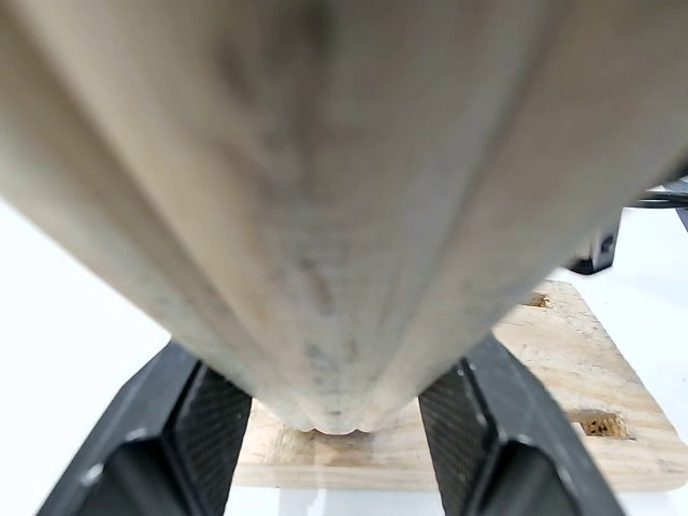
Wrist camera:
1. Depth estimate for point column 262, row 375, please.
Estimated at 2.6in.
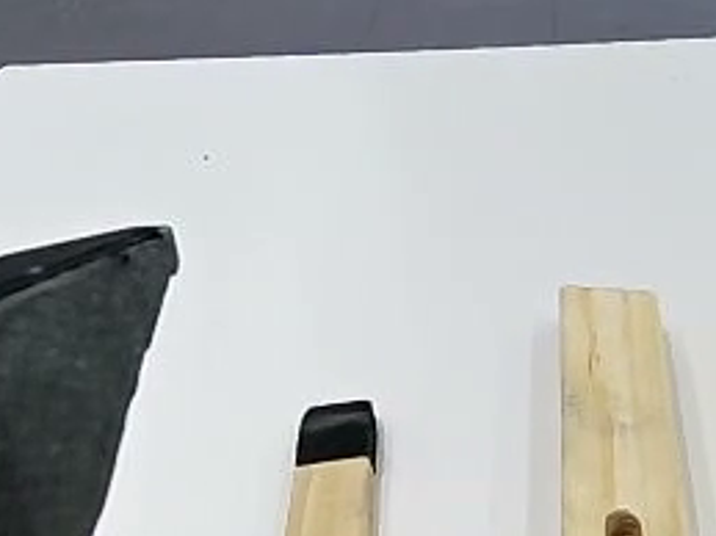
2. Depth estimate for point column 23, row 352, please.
Estimated at 3.0in.
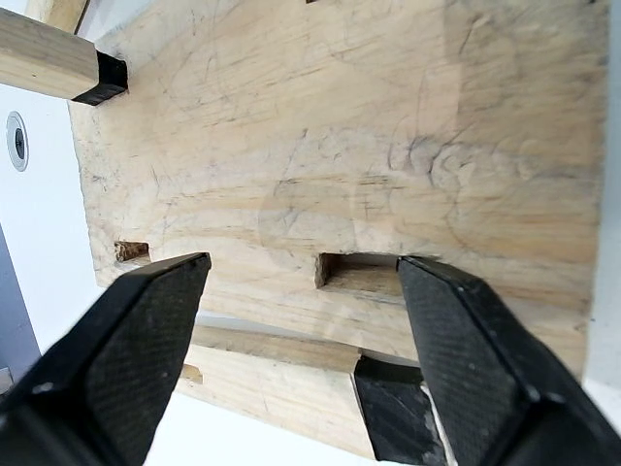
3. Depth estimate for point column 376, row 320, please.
Estimated at 4.0in.
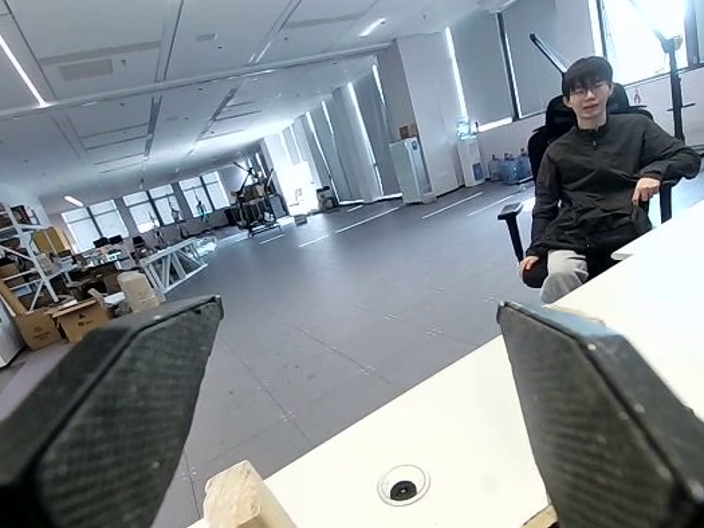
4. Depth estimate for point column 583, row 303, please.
Estimated at 26.9in.
